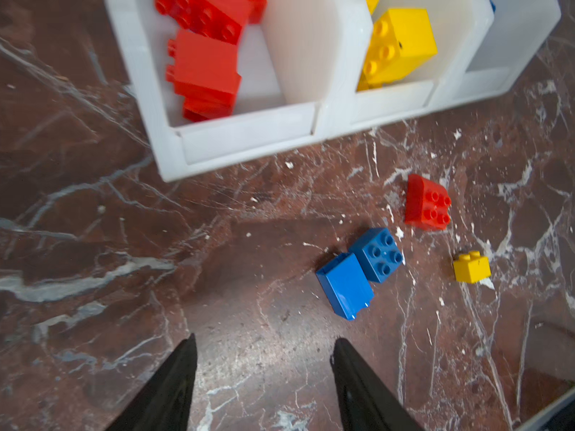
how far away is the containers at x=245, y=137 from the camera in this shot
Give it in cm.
14.8cm.
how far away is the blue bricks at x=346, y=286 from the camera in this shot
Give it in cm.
19.7cm.
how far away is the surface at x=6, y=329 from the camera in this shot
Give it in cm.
12.0cm.
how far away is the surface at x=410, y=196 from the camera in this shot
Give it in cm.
25.1cm.
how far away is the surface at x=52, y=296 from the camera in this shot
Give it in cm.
13.0cm.
